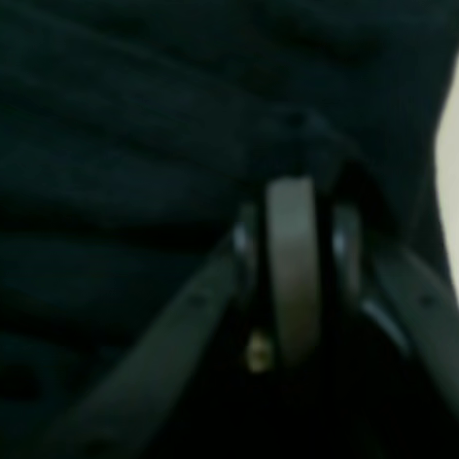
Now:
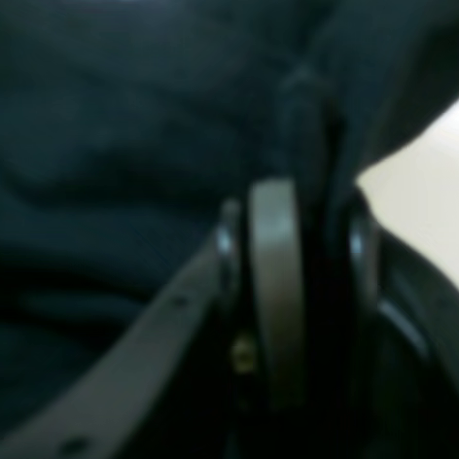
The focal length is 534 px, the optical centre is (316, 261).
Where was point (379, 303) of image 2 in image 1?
on the gripper
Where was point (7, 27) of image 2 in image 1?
out of view
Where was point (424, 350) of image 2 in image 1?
on the gripper
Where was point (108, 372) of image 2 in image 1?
on the gripper
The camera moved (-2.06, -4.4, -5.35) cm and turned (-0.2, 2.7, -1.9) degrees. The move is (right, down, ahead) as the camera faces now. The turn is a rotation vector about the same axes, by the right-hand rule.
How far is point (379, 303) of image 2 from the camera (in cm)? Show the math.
Match in image 1: it moves with the camera, so can't triangulate
Depth by eye ≈ 8.6 cm
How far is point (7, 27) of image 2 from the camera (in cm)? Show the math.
Match in image 1: out of view, so can't triangulate
Depth by eye ≈ 14.7 cm
